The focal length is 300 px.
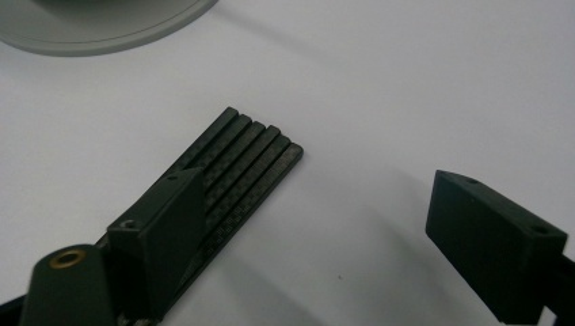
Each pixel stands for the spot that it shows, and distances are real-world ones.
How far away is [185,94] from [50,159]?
2.52 inches

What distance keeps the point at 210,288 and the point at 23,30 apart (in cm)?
17.3

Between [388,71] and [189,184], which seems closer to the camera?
[189,184]

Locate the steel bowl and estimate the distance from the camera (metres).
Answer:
[102,31], 0.158 metres

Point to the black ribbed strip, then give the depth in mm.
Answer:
[247, 154], 123 mm

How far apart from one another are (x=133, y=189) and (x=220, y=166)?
0.04 metres

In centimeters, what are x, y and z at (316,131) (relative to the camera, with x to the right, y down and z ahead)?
(1.3, -1.4, 13.3)

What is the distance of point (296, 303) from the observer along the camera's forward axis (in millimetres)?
101

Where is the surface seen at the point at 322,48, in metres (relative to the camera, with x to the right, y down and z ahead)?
(0.019, -0.061, 0.157)

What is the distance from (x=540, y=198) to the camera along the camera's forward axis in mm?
118

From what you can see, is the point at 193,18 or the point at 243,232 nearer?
the point at 243,232

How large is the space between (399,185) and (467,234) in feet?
0.16

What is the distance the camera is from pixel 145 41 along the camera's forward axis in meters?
0.16

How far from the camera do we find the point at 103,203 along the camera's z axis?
0.12 metres

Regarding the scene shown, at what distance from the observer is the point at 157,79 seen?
0.15 m

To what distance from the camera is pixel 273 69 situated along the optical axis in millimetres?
150

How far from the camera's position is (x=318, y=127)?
5.28 inches

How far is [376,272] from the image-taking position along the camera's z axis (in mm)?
106

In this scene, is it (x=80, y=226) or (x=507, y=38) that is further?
(x=507, y=38)
